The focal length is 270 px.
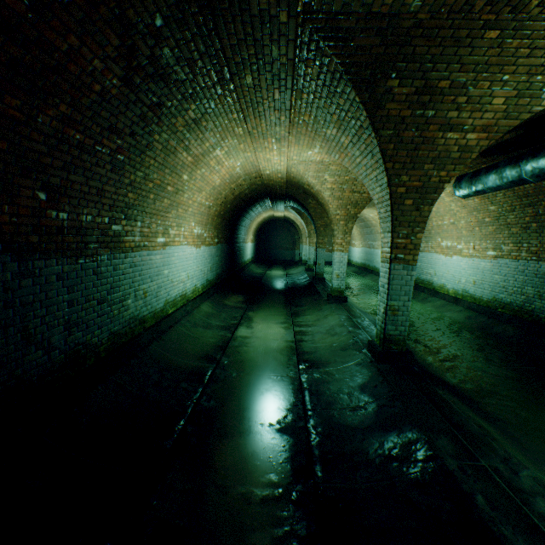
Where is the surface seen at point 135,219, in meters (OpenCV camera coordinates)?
(-2.41, -0.94, 4.81)

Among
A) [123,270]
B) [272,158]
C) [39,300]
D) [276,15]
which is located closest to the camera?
[276,15]

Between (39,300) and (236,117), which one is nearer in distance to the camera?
(39,300)

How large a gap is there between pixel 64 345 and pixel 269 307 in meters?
7.64

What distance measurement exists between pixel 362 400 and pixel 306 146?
17.2 feet

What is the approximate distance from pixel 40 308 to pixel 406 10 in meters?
4.88

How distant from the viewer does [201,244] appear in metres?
8.93

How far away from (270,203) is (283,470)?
596 inches

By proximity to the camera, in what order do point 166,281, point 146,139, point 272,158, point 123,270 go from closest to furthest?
point 146,139
point 123,270
point 166,281
point 272,158

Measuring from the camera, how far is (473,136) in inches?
153

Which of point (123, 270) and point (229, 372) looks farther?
point (229, 372)

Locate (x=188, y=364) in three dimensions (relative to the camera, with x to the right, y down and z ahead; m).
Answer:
(-1.62, 1.77, 5.27)

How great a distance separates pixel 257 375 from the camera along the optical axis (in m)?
5.26

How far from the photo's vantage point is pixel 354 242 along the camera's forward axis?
84.7 ft

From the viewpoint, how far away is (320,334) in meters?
7.22

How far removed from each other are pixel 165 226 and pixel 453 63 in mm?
5515

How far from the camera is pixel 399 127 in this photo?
385cm

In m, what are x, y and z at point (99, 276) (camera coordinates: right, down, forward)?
(-2.54, 0.06, 3.99)

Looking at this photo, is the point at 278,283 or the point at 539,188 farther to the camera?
the point at 278,283

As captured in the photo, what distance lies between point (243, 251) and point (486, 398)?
635 inches

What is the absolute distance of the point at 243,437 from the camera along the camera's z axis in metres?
3.61

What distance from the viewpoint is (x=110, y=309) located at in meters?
4.31

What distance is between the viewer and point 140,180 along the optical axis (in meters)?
4.61
